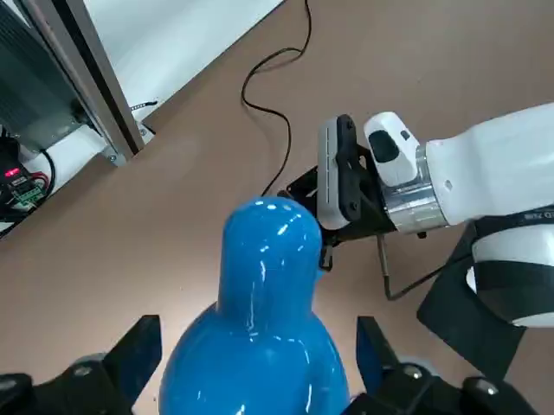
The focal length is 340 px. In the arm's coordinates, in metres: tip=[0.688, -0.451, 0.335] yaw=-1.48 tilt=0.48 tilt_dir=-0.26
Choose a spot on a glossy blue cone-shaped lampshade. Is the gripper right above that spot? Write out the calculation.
Glossy blue cone-shaped lampshade: pixel (260, 347)
Spot straight below the gripper: (257, 321)
Error right in the image ≈ 0.002 m
Error up in the image ≈ -0.013 m
Image right, in the arm's axes = (cos(yaw), sin(yaw)) = (cos(-1.48), sin(-1.48)) = (0.091, -0.996)
Image up, in the arm's axes = (-sin(yaw), cos(yaw)) = (0.996, 0.091)
Move = error right * image right + error up * image up = 0.002 * (0.091, -0.996) + (-0.013) * (0.996, 0.091) = (-0.013, -0.003) m
Target = tip + move = (0.688, -0.451) + (-0.013, -0.003) = (0.675, -0.454) m
Distance to move = sqrt((-0.013)^2 + (-0.003)^2) = 0.013 m
Lined up (within 0.02 m)? 0.013 < 0.02, so yes
